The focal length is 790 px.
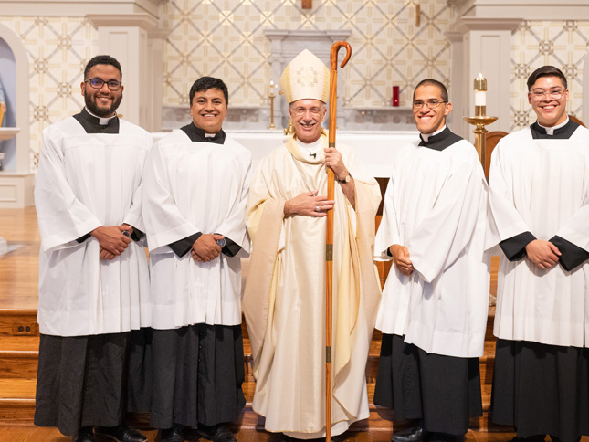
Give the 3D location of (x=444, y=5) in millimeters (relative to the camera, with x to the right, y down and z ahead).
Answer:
(2153, -3093, 11298)

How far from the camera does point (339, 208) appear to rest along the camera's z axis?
384 centimetres

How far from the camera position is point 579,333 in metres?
3.60

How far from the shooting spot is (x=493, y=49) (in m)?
10.2

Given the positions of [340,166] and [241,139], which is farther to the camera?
[241,139]

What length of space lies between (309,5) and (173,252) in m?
8.16

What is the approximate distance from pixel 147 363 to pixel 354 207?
1.29 m

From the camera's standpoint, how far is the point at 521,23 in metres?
10.2

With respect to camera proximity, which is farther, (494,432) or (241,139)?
(241,139)

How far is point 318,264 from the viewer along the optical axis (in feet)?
12.4

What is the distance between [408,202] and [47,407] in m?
2.01

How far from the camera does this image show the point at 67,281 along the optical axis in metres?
3.84

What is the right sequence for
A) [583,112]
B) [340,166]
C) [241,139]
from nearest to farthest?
[340,166] < [241,139] < [583,112]

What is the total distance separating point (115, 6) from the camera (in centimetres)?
1065

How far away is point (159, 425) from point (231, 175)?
1247 mm

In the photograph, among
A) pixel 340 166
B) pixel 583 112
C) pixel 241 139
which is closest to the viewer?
pixel 340 166

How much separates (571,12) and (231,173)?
7869mm

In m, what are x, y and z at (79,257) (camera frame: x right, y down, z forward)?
(-1.03, 0.18, 3.83)

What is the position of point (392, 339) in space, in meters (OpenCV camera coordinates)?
(0.48, 0.58, 3.89)

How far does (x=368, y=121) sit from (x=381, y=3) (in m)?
1.72

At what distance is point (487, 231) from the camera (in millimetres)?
3790

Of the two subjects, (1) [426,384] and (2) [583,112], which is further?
(2) [583,112]

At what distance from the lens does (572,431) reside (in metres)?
3.62
